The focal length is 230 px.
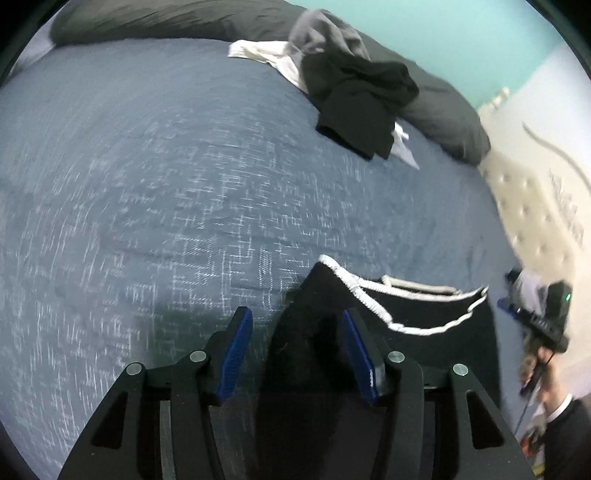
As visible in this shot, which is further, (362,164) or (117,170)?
(362,164)

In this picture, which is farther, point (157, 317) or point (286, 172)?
point (286, 172)

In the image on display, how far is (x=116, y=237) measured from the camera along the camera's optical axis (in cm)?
13.6

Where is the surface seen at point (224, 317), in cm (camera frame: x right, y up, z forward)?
(-4.9, -4.2, 15.3)

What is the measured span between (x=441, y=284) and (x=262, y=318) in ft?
0.958

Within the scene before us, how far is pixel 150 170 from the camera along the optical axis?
0.172m

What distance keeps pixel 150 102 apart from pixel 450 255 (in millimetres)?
546

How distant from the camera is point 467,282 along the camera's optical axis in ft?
1.191

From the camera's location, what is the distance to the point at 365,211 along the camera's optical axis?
290mm

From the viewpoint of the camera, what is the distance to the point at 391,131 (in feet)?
1.387

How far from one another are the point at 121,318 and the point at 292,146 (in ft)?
0.885

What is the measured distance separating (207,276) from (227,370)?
9.8cm

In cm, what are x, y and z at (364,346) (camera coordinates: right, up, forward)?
(2.9, -3.7, 8.7)

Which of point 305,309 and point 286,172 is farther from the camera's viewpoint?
point 286,172

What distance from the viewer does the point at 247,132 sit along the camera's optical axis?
0.825 feet

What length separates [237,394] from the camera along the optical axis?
132 mm

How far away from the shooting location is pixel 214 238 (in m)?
0.176

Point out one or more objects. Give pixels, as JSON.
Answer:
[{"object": "dark sleeve", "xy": [570, 421]}]
